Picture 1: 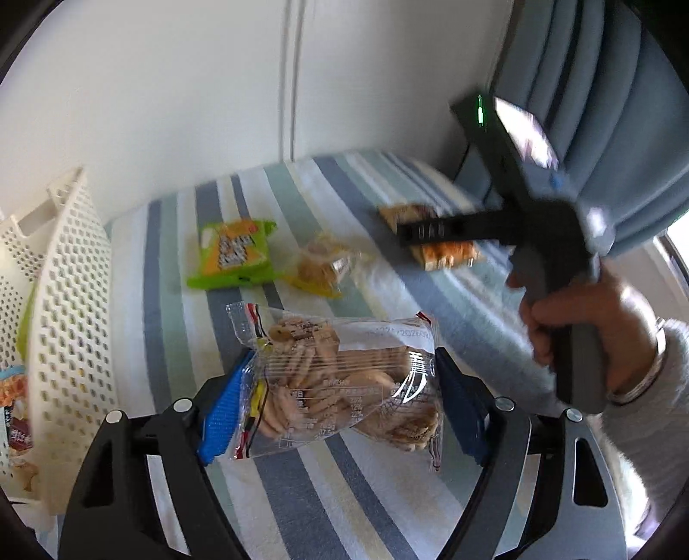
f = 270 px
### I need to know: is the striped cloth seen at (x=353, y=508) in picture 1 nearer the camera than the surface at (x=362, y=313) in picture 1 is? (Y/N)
Y

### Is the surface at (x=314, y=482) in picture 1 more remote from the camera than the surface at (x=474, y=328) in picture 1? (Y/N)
N

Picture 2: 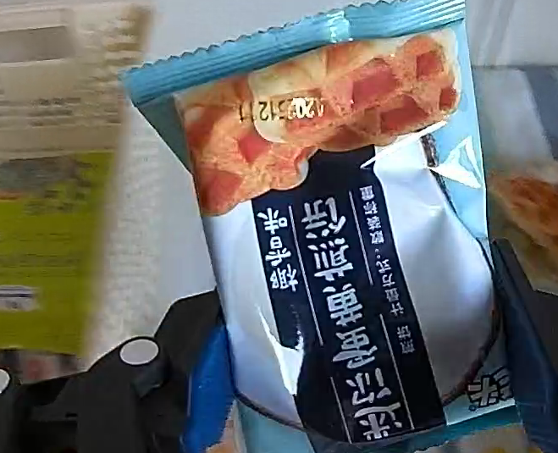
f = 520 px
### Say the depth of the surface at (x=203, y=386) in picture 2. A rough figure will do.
about 8 centimeters

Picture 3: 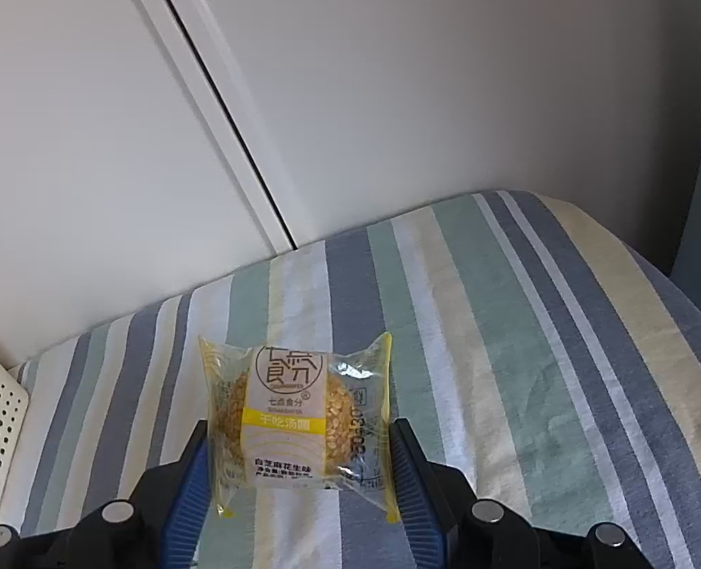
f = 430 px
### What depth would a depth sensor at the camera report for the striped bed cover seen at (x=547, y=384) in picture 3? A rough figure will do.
about 18 centimeters

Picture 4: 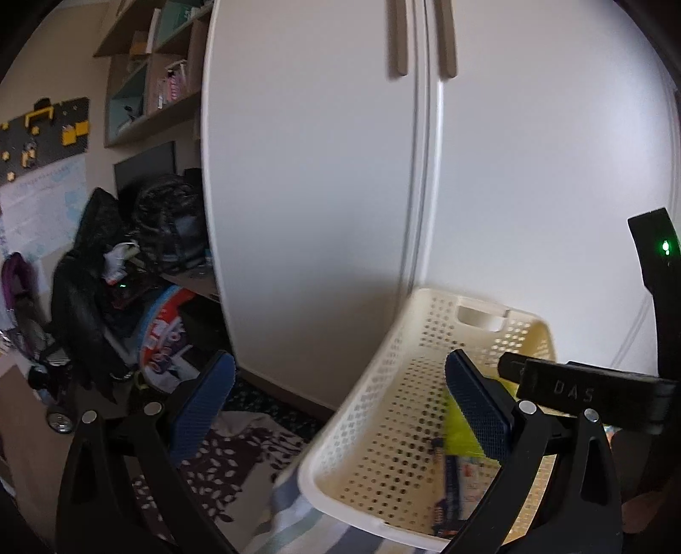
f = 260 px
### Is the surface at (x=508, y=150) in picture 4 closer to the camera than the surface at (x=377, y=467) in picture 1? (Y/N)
N

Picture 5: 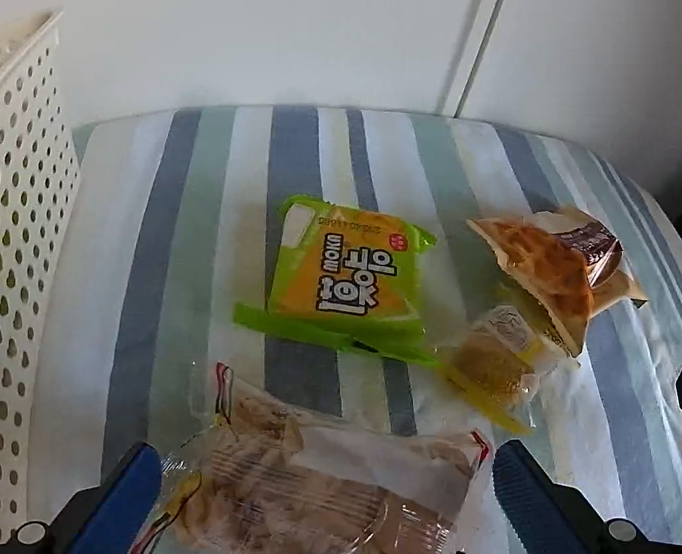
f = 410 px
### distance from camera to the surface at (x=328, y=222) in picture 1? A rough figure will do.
about 26 centimeters

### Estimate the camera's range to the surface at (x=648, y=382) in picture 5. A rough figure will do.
about 18 centimeters

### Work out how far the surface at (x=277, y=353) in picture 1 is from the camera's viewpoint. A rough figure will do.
about 11 centimeters

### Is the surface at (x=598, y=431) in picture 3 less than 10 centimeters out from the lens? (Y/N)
N

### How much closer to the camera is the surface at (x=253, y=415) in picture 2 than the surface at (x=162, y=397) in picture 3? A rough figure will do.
15 centimeters

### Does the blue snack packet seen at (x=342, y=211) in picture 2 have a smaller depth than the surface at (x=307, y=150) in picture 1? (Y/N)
Y

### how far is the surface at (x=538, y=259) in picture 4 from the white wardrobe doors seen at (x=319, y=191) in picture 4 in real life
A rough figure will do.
about 33 centimeters

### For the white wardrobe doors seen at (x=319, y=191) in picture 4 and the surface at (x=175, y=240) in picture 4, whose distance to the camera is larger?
the surface at (x=175, y=240) in picture 4

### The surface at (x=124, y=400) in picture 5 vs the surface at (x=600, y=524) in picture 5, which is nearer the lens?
the surface at (x=600, y=524) in picture 5

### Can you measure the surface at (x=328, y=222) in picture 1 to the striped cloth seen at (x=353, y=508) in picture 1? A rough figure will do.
about 24 centimeters

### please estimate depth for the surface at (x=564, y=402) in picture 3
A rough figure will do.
about 17 centimeters

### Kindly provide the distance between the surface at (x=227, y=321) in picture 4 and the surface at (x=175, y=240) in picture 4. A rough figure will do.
about 32 centimeters

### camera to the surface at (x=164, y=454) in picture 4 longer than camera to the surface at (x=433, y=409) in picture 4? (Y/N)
N

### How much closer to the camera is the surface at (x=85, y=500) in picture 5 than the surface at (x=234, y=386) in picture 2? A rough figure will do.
3 centimeters

